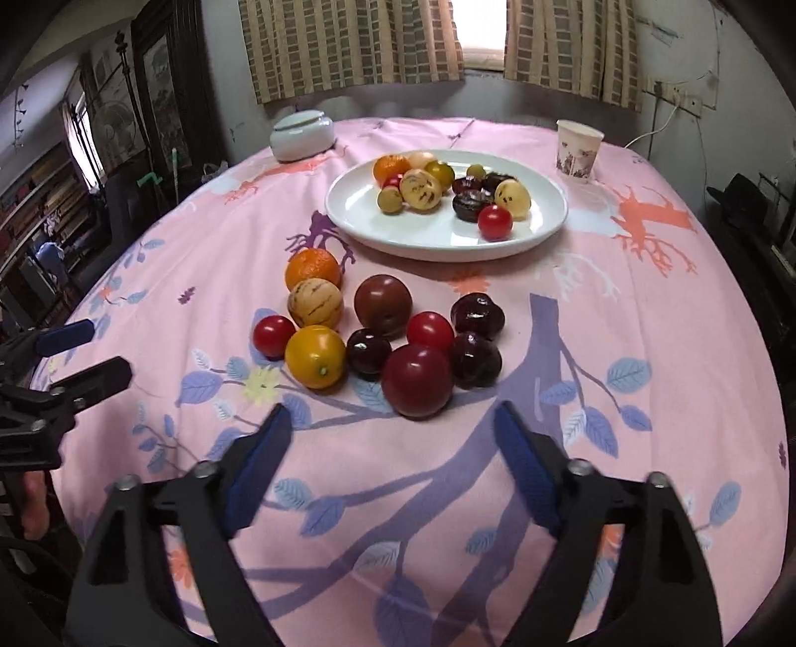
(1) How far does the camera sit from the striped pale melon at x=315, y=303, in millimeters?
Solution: I'd say 192 millimeters.
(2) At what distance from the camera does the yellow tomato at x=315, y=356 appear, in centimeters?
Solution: I'd estimate 16.8 centimeters.
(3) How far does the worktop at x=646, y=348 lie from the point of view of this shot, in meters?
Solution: Estimated at 0.171 meters.
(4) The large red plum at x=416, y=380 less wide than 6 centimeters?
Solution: Yes
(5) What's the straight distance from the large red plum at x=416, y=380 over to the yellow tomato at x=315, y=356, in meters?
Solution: About 0.059 meters, straight-line.
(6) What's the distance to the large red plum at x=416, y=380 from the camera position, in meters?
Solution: About 0.152 meters.
